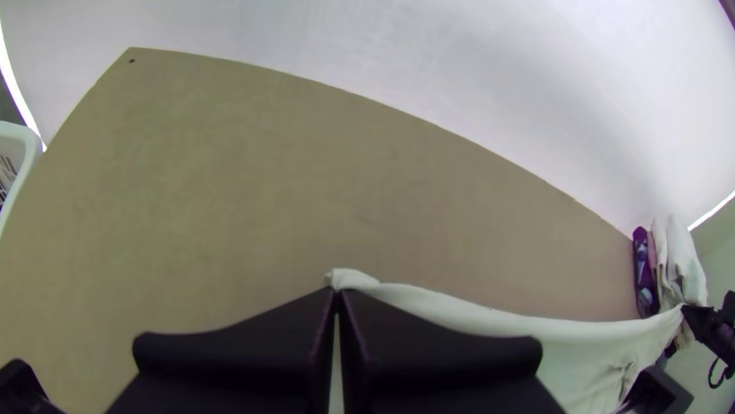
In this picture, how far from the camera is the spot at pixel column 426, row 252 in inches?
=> 8.7 inches.
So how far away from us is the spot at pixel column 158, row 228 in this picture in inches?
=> 6.0 inches.
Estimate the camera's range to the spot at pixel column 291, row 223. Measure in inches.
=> 7.5 inches.
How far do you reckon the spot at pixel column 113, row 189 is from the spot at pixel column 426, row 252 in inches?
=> 9.4 inches.
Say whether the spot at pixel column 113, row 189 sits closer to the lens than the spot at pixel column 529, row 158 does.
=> Yep.
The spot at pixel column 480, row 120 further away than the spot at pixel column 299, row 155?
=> Yep.
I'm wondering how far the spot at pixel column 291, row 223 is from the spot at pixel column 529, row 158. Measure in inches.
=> 15.2 inches.
